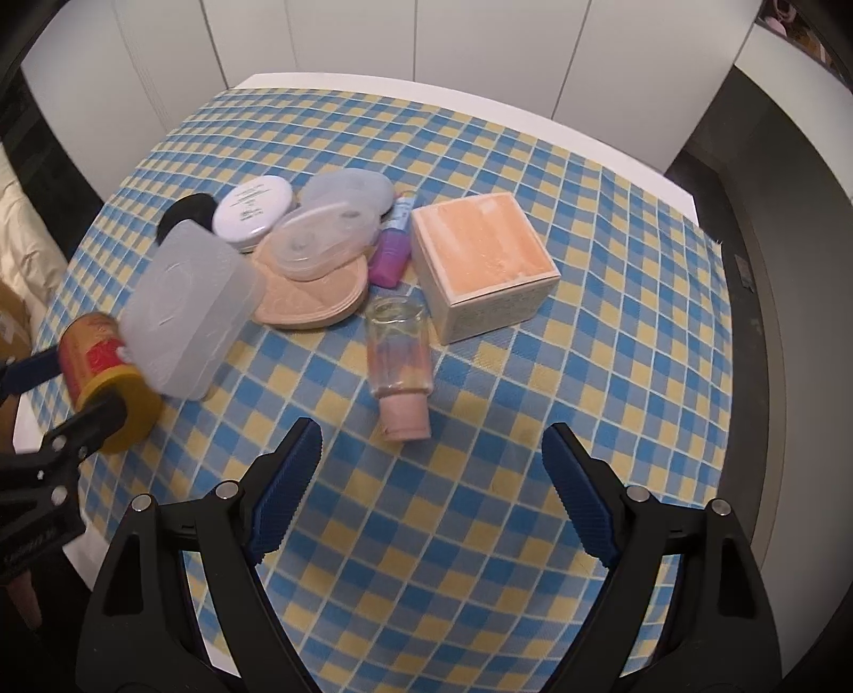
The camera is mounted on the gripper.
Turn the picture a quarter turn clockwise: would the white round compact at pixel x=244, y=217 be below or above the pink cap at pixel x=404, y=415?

above

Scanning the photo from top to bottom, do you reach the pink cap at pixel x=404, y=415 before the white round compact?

no

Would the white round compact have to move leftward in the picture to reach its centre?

no

